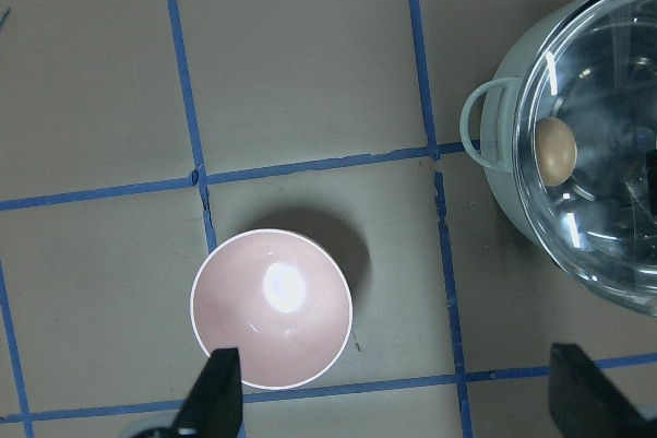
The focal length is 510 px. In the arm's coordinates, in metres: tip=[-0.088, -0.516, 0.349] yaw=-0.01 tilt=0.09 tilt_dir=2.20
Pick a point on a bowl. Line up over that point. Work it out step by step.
Bowl: at (270, 298)
Spot straight below the gripper: (387, 219)
Offset right in the picture ~ -0.122 m
Offset up in the picture ~ -0.079 m
Picture right, in the arm's axes = (cos(yaw), sin(yaw)) = (cos(-0.01), sin(-0.01)) = (1.000, -0.010)
Picture up, in the arm's axes = (-sin(yaw), cos(yaw)) = (0.010, 1.000)
Move = offset right * picture right + offset up * picture up = -0.122 * (1.000, -0.010) + (-0.079) * (0.010, 1.000) = (-0.123, -0.078) m
Goal = tip + move = (-0.088, -0.516) + (-0.123, -0.078) = (-0.211, -0.594) m
Length of the move = sqrt((-0.123)**2 + (-0.078)**2) = 0.146 m
Lined up to begin with (within 0.02 m)? 0.146 >= 0.02, so no
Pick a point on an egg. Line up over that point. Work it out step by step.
Egg: at (557, 148)
Spot straight below the gripper: (387, 219)
Offset right in the picture ~ 0.142 m
Offset up in the picture ~ 0.068 m
Picture right, in the arm's axes = (cos(yaw), sin(yaw)) = (cos(-0.01), sin(-0.01)) = (1.000, -0.010)
Picture up, in the arm's axes = (-sin(yaw), cos(yaw)) = (0.010, 1.000)
Move = offset right * picture right + offset up * picture up = 0.142 * (1.000, -0.010) + 0.068 * (0.010, 1.000) = (0.143, 0.067) m
Goal = tip + move = (-0.088, -0.516) + (0.143, 0.067) = (0.055, -0.449) m
Length of the move = sqrt(0.143**2 + 0.067**2) = 0.158 m
Lined up to begin with (within 0.02 m)? 0.158 >= 0.02, so no
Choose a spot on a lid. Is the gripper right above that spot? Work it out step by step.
Lid: at (614, 72)
Spot straight below the gripper: (387, 219)
Offset right in the picture ~ 0.206 m
Offset up in the picture ~ 0.135 m
Picture right, in the arm's axes = (cos(yaw), sin(yaw)) = (cos(-0.01), sin(-0.01)) = (1.000, -0.010)
Picture up, in the arm's axes = (-sin(yaw), cos(yaw)) = (0.010, 1.000)
Move = offset right * picture right + offset up * picture up = 0.206 * (1.000, -0.010) + 0.135 * (0.010, 1.000) = (0.207, 0.133) m
Goal = tip + move = (-0.088, -0.516) + (0.207, 0.133) = (0.119, -0.383) m
Length of the move = sqrt(0.207**2 + 0.133**2) = 0.246 m
Lined up (within 0.02 m)? 0.246 >= 0.02, so no
